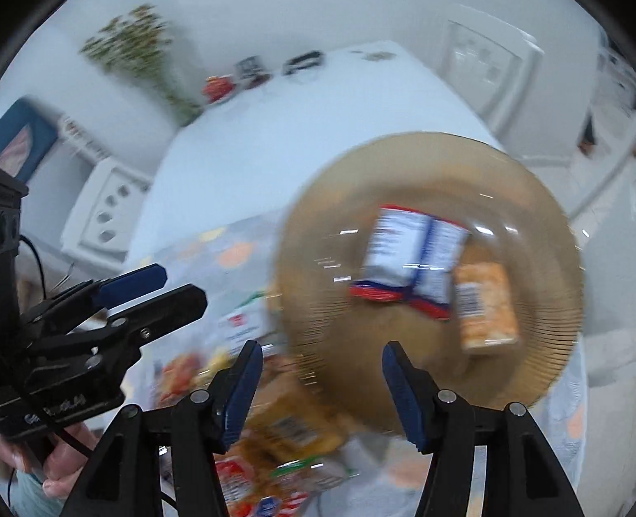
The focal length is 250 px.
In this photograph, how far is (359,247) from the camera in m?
0.243

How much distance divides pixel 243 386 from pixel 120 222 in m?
0.750

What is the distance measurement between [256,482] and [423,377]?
18.8cm

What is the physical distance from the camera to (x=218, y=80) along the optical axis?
1.931ft

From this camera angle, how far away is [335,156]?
0.351 metres

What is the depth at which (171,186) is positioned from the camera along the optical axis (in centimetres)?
51.2

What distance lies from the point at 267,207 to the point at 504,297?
30.6 centimetres

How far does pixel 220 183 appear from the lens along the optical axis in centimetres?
42.6

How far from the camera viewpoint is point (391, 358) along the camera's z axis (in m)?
0.096

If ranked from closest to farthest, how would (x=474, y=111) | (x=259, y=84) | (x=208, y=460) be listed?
(x=208, y=460) → (x=474, y=111) → (x=259, y=84)

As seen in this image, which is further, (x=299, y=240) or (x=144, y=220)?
(x=144, y=220)

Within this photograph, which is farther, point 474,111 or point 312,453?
point 474,111

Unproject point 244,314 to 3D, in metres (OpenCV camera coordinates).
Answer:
(-0.077, 0.058, 0.255)

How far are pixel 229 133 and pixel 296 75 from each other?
261mm

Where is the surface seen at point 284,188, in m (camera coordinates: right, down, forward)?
(-0.047, -0.100, 0.354)

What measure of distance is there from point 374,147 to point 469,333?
0.178 m

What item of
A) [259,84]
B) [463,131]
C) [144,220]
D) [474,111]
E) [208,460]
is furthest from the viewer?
[259,84]

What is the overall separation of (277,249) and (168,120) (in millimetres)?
777

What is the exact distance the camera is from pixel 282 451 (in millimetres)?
158

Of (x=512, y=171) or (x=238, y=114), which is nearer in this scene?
(x=512, y=171)

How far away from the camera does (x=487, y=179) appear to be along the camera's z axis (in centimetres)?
18.2

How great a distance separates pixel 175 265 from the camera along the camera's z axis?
1.184ft

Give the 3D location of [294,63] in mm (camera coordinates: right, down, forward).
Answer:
(-66, -565, 574)
